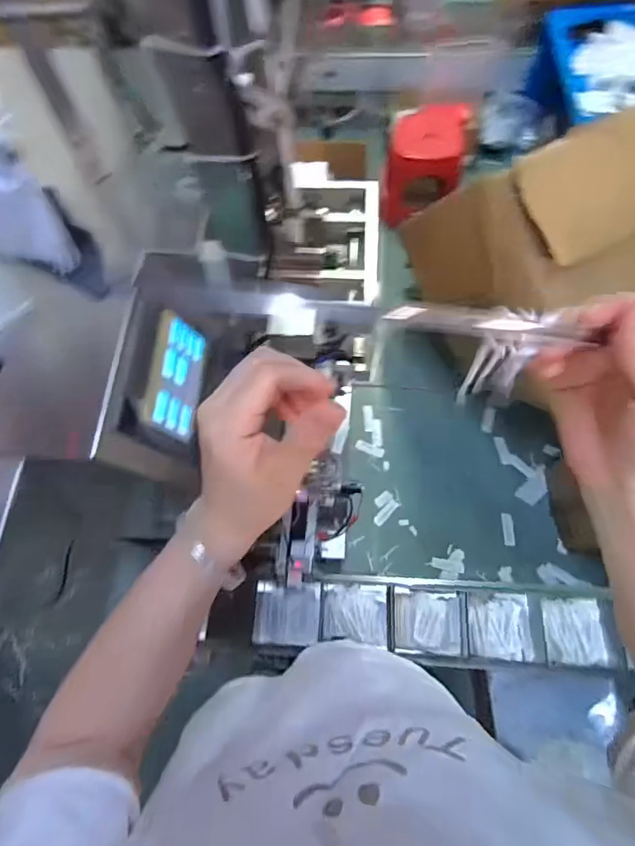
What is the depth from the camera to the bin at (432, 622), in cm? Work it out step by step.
Edges: (428, 590), (428, 655)
Real span across the line of sight ≈ 14.0 cm
Span in pixels = 655 - 590 = 65 px
Focal length ≈ 470 px
Depth = focal length × real span / span in pixels = 470 × 14.0 / 65 = 101.2 cm
